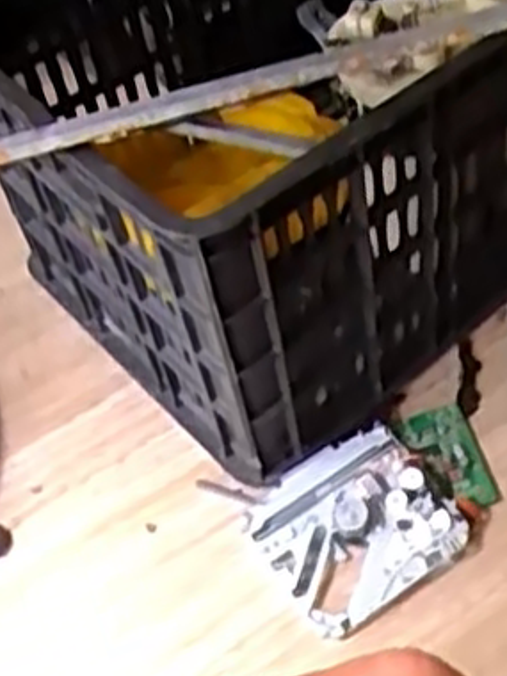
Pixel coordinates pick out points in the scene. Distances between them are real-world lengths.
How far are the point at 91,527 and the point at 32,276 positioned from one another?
24.6cm

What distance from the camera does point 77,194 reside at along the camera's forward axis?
2.308 ft

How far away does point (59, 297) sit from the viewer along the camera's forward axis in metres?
0.920

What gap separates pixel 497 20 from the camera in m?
0.593

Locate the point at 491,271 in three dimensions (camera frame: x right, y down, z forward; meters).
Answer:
(0.184, -0.051, 0.855)

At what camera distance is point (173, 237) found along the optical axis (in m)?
0.590

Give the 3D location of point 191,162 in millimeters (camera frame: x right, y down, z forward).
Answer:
(-52, -147, 938)

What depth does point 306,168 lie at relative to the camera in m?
0.601

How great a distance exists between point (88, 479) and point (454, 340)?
290mm

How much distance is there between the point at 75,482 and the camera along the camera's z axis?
0.831m

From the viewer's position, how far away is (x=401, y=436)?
809mm

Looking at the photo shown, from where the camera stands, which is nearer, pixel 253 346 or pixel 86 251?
pixel 253 346

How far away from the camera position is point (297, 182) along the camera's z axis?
1.972 feet

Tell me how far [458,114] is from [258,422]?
9.37 inches

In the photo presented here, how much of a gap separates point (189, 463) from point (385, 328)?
16.9 cm

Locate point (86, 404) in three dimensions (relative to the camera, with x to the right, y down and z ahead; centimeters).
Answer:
(-12.5, 4.9, 87.2)

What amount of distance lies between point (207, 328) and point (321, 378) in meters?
0.144

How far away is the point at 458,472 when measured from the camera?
2.564 ft

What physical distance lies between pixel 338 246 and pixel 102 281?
0.639ft
